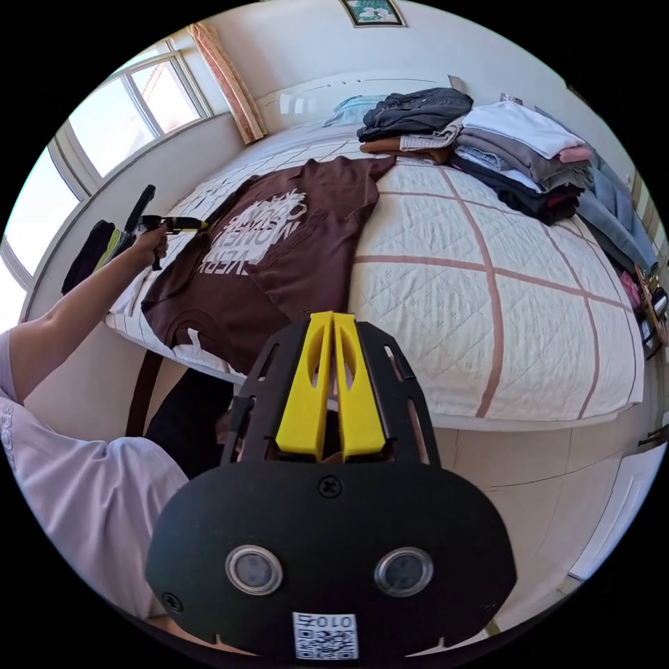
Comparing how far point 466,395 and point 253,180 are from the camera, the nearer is point 466,395.
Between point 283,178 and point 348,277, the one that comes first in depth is point 348,277.
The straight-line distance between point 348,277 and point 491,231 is 21.6 centimetres.
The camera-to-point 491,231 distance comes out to 19.0 centimetres.
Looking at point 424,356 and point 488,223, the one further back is point 488,223.
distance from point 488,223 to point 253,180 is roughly 60.7 centimetres
